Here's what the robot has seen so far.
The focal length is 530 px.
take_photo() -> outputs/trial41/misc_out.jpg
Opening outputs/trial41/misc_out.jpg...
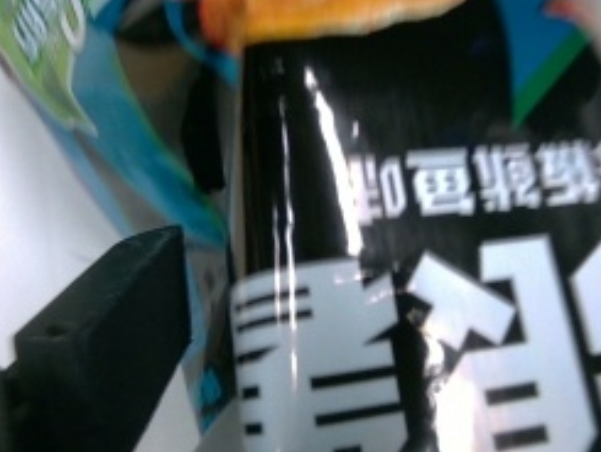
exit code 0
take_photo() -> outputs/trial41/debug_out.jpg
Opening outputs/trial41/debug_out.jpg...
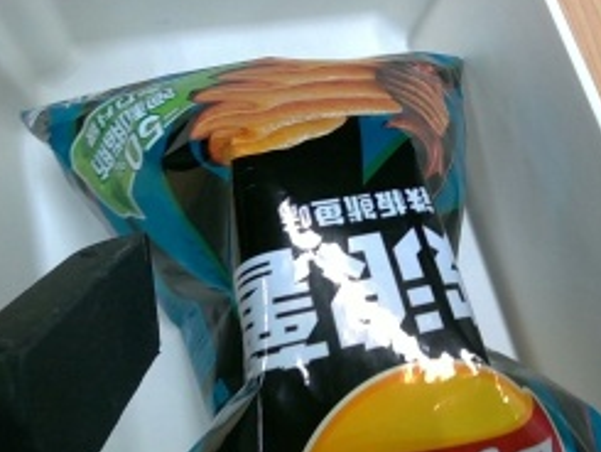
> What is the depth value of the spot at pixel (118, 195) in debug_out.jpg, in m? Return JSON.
{"result_m": 0.155}
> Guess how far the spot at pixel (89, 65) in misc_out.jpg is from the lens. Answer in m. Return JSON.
{"result_m": 0.093}
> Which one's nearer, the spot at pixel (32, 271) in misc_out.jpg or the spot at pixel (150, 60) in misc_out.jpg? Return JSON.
{"result": "spot at pixel (150, 60) in misc_out.jpg"}
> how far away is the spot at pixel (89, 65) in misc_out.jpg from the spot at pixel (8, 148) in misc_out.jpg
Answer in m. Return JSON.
{"result_m": 0.076}
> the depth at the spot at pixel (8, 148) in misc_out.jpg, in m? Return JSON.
{"result_m": 0.154}
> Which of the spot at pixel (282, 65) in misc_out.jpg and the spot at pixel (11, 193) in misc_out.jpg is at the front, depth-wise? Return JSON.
{"result": "spot at pixel (282, 65) in misc_out.jpg"}
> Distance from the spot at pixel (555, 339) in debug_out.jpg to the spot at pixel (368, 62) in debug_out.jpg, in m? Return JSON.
{"result_m": 0.126}
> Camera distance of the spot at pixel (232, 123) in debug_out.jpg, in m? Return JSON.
{"result_m": 0.126}
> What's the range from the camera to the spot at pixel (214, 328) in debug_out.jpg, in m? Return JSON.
{"result_m": 0.170}
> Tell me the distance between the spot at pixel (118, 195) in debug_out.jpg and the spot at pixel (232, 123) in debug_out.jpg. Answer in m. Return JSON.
{"result_m": 0.048}
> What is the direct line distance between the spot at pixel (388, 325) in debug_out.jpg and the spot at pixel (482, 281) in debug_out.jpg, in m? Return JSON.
{"result_m": 0.139}
